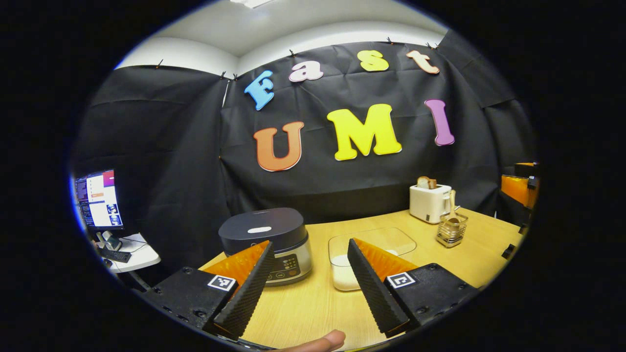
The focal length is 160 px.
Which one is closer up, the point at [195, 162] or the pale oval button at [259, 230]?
The pale oval button at [259, 230] is the nearer one.
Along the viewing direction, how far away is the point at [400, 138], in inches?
Maybe 24.1 inches.
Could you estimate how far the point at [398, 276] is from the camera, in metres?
Around 0.062 metres.
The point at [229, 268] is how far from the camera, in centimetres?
The depth is 8.2 centimetres.
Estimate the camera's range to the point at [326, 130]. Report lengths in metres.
That's 0.737 metres.
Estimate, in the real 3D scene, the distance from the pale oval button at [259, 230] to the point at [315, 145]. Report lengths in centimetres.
About 57.9 centimetres, straight-line.
